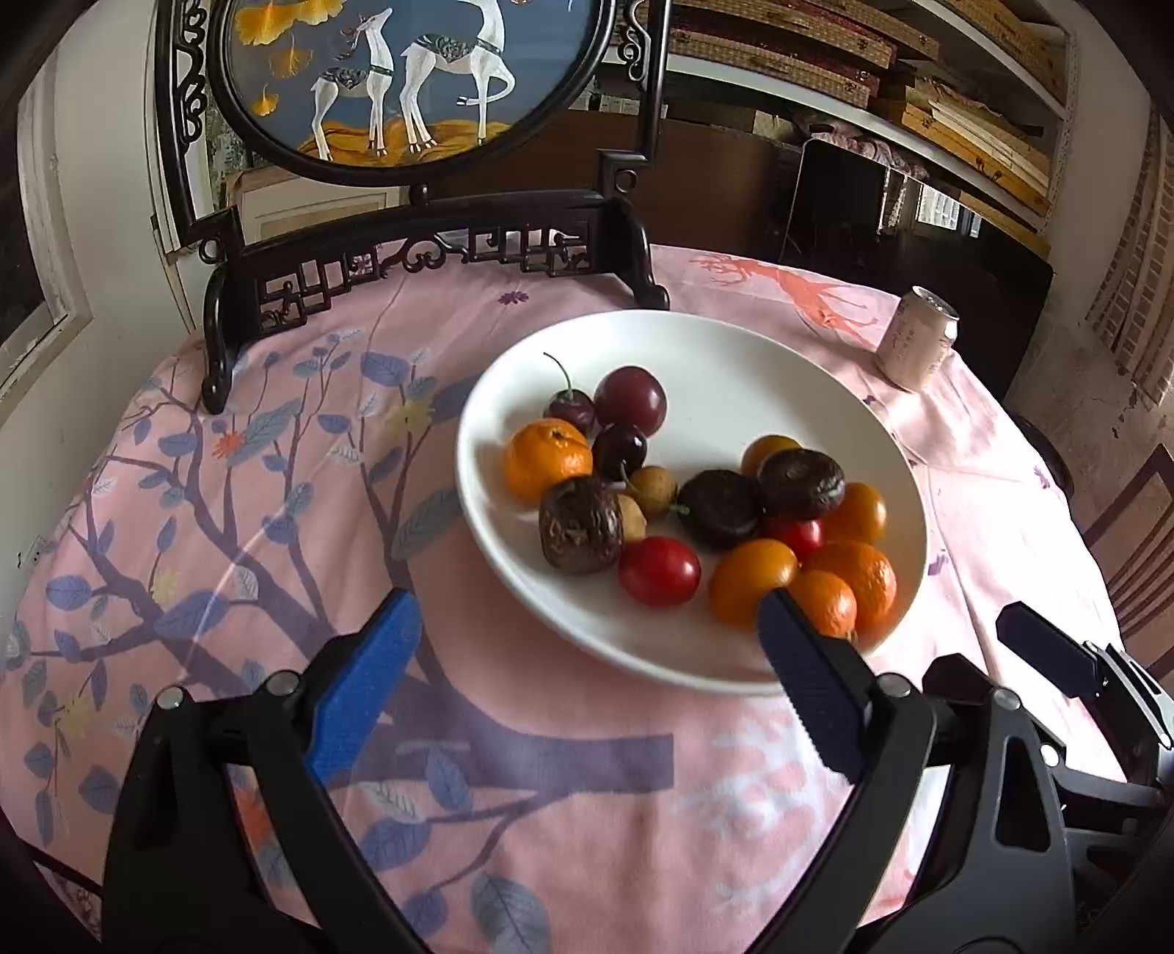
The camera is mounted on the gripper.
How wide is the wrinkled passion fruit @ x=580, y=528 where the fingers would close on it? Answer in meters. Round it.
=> roughly 0.03 m
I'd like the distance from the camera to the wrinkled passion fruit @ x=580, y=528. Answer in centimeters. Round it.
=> roughly 17 cm
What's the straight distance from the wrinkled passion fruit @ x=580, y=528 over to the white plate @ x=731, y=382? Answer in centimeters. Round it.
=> roughly 18 cm
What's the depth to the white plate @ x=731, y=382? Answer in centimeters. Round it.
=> roughly 29 cm
